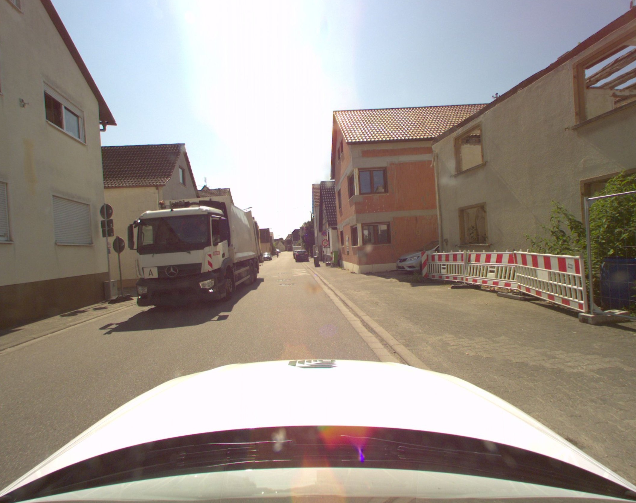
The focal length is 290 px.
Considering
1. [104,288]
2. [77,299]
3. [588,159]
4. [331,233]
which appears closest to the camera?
[588,159]

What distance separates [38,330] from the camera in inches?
259

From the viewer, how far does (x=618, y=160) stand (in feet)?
19.4

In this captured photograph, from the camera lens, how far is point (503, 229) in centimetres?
881

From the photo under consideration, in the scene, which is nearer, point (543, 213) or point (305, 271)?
point (543, 213)

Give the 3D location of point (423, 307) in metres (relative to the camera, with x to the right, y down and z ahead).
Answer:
(2.48, 1.29, 6.92)

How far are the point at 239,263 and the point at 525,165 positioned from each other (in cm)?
1092

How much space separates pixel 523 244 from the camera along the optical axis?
321 inches

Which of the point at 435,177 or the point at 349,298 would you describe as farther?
the point at 435,177

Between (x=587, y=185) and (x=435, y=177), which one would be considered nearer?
(x=587, y=185)

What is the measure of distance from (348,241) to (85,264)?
44.2 feet

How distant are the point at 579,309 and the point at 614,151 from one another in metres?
3.45

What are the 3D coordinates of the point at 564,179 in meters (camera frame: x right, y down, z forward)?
(5.74, -1.64, 6.96)

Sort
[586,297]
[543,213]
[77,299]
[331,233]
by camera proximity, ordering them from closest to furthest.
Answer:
[586,297] → [543,213] → [77,299] → [331,233]

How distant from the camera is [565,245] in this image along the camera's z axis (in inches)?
250

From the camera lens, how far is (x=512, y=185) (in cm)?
836

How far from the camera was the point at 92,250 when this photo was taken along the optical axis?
34.7ft

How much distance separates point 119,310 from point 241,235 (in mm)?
4965

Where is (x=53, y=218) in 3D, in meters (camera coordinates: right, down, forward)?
(-8.16, -1.00, 8.63)

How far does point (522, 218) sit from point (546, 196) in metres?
0.87

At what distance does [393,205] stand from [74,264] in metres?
14.3

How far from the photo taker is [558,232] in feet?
23.5

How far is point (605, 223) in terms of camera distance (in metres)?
5.62
